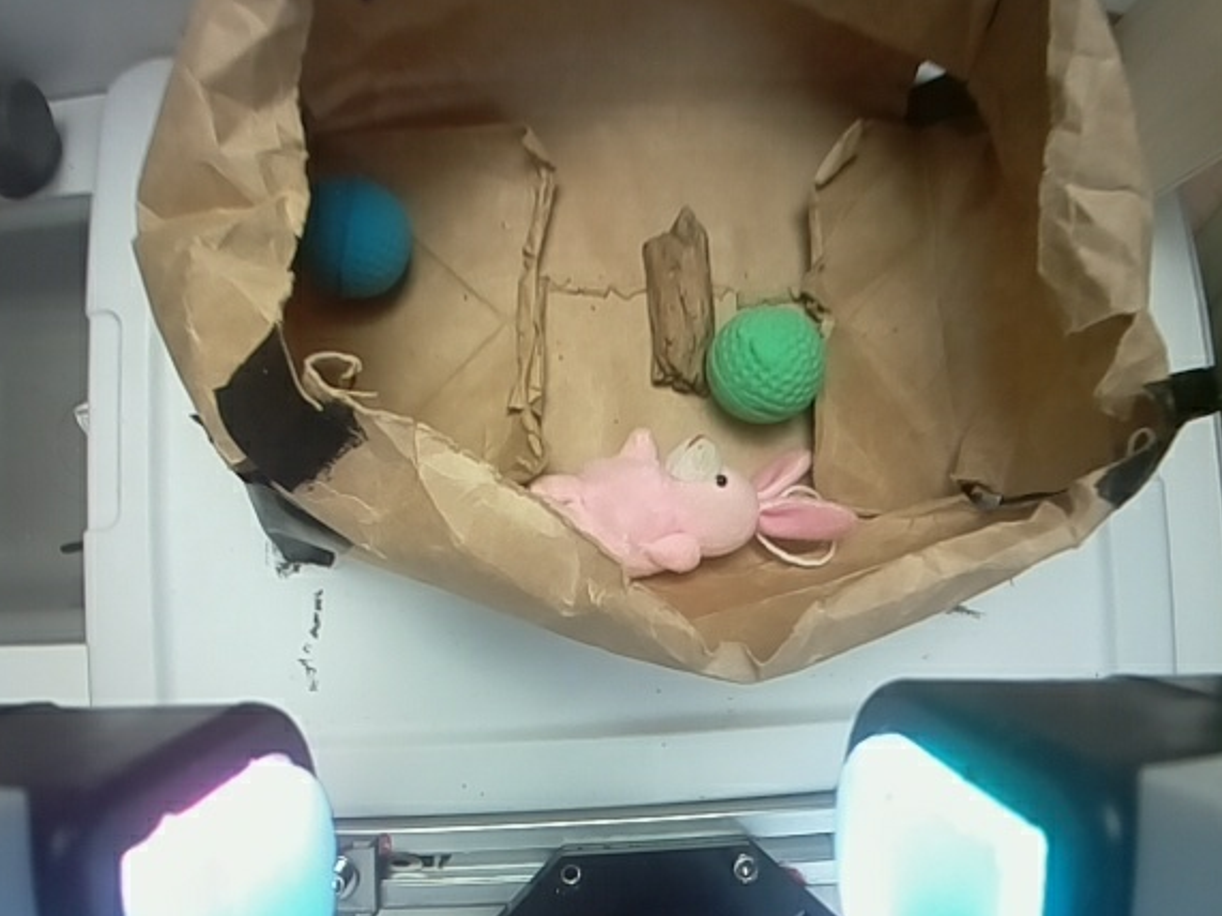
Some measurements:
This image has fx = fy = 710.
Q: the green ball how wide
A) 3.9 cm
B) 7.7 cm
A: A)
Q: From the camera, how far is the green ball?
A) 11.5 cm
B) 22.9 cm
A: B)
